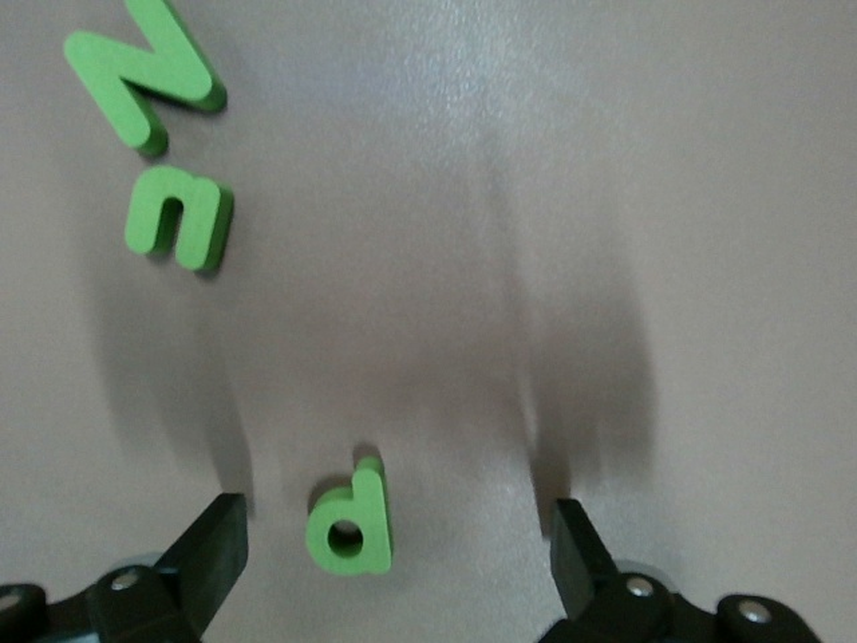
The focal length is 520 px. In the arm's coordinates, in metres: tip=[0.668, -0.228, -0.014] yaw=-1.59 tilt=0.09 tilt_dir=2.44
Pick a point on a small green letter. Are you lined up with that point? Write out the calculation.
Small green letter: at (340, 552)
Spot straight below the gripper: (400, 523)
Offset right in the picture ≈ -0.015 m
Offset up in the picture ≈ -0.001 m
Picture right, in the arm's axes = (cos(yaw), sin(yaw)) = (cos(-1.59), sin(-1.59)) = (-0.019, -1.000)
Picture up, in the arm's axes = (-sin(yaw), cos(yaw)) = (1.000, -0.019)
Move = offset right × picture right + offset up × picture up = -0.015 × (-0.019, -1.000) + (-0.001) × (1.000, -0.019) = (-0.001, 0.015) m
New position = tip + move = (0.668, -0.228) + (-0.001, 0.015) = (0.667, -0.213) m
Length of the move = √((-0.001)² + 0.015²) = 0.015 m
Lined up (within 0.02 m)? 0.015 < 0.02, so yes
